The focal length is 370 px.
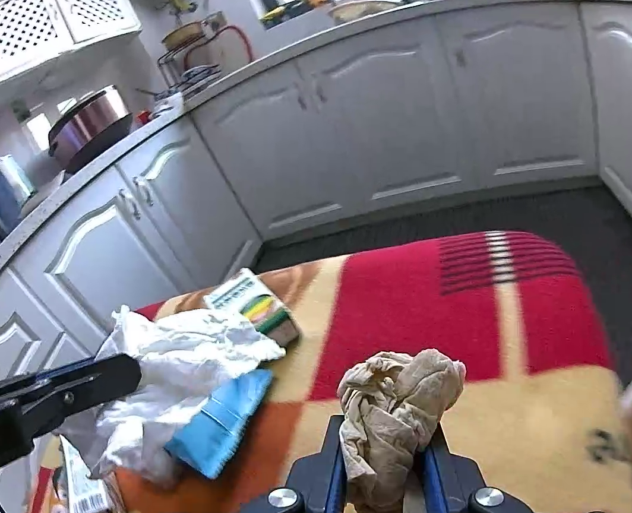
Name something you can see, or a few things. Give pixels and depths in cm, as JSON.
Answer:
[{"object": "crumpled beige paper ball", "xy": [397, 389], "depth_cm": 10.2}, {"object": "white wad", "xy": [183, 366], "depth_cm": 13.3}]

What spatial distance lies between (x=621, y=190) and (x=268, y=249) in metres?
1.37

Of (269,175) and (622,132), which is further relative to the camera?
(269,175)

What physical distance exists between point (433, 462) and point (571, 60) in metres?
1.27

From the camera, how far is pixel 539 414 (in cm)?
14.4

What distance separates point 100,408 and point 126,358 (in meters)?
0.03

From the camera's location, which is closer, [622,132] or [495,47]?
[622,132]

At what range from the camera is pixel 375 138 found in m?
1.20

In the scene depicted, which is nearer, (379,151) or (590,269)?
(590,269)

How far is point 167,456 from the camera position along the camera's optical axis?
207 millimetres

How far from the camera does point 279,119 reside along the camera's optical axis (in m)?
1.23

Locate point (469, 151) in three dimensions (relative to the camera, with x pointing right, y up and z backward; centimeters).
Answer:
(50.1, 38.0, -114.5)

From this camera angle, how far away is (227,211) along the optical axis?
140.1 cm

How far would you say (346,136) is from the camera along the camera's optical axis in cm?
122.1

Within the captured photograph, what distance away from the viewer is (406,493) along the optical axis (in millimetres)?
84

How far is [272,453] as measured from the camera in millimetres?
199

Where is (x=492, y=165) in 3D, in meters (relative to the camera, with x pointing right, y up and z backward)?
(0.591, 0.343, -1.147)

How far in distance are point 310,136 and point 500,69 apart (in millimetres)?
668
